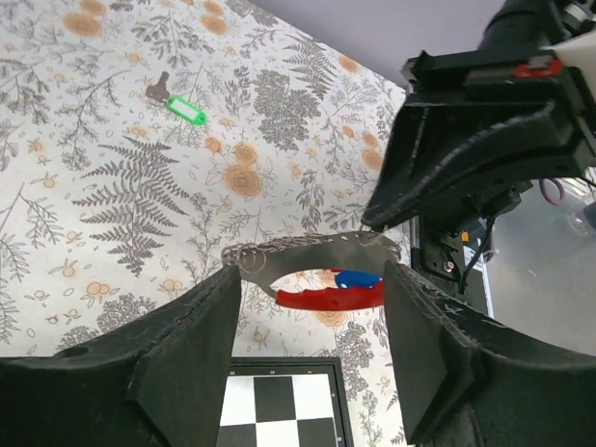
**Question:** Lateral offset, tool tip to the green plastic tag at x=181, y=108? (in cm) A rough figure will do. Use signs: + is right.
**Answer:** -16

**Question:** In the left-right direction, how far is the blue-headed key at x=358, y=279 from the fingers? (in cm) A rough figure will do. Count right as positive.
**Answer:** 3

**Question:** What distance is the short grey strap at x=292, y=258 from the robot's fingertips? (in cm) A rough figure will do.
**Answer:** 11

**Question:** How much farther forward along the gripper's pointing direction is the blue-headed key at x=358, y=279 than the fingertips? (in cm) A rough figure will do.
**Answer:** 6

